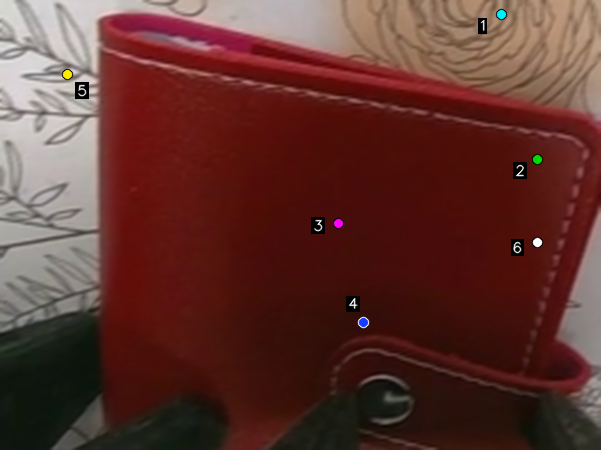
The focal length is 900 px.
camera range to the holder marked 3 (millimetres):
134
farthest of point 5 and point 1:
point 5
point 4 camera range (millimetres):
142
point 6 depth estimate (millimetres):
131
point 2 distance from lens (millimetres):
125
